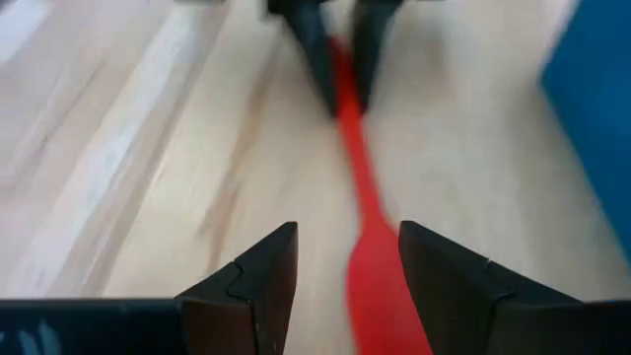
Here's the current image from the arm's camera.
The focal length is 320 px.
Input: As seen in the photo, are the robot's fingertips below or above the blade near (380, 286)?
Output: above
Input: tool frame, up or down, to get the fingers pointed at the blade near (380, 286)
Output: down
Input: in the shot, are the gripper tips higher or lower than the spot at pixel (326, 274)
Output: higher
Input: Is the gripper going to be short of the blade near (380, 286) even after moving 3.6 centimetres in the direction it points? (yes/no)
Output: no
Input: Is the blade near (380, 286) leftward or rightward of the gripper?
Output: right
